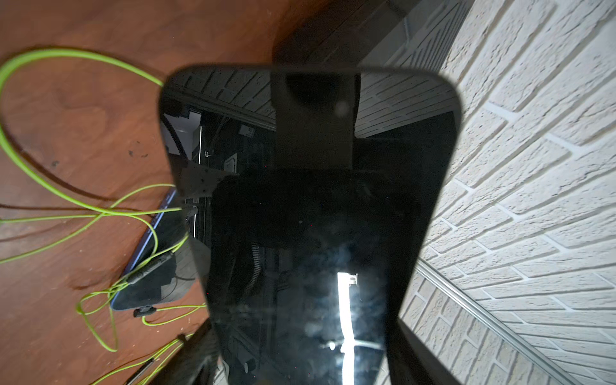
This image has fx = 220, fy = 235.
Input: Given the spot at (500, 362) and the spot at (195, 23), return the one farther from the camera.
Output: spot at (500, 362)
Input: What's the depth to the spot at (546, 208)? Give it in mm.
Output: 392
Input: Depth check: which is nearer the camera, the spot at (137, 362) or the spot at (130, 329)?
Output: spot at (130, 329)
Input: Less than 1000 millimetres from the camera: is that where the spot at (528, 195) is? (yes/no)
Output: Yes.
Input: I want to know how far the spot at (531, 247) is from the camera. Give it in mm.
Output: 461
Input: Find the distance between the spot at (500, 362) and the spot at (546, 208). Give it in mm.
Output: 555
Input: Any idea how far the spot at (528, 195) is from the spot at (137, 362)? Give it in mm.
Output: 686
